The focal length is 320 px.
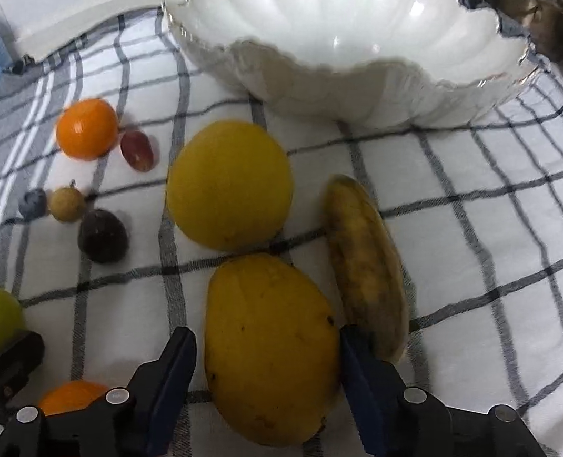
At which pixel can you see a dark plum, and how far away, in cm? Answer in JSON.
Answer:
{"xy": [102, 235], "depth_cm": 13.9}

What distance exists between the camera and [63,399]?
84mm

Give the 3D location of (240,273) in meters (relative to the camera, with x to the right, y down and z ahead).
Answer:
(-0.015, 0.017, 0.119)

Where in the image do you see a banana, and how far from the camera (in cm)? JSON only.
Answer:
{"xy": [363, 265], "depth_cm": 11.9}

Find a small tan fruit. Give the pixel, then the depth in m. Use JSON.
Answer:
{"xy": [66, 202], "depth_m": 0.155}

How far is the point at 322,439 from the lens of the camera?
10.7 centimetres

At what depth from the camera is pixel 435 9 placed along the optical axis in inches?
9.84

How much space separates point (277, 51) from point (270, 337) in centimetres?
11.6

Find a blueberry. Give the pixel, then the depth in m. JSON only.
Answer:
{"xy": [33, 205], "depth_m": 0.163}

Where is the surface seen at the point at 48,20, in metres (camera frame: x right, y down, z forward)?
(-0.336, -0.317, 0.312)

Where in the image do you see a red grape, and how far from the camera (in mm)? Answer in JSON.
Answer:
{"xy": [138, 149], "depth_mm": 179}

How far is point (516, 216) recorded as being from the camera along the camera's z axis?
166 millimetres

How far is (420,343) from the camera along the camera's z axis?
128mm

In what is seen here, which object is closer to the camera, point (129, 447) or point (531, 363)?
point (129, 447)

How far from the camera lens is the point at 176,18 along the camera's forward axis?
187 mm

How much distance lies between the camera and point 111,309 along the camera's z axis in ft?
0.45

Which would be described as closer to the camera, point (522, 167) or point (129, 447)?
point (129, 447)

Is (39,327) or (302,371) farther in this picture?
(39,327)

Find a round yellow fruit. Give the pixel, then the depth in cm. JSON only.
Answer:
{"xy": [227, 185], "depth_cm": 11.9}

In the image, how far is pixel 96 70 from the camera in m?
0.27

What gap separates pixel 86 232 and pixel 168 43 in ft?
0.82

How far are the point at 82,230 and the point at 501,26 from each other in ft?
1.20

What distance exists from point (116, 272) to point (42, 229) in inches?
2.82
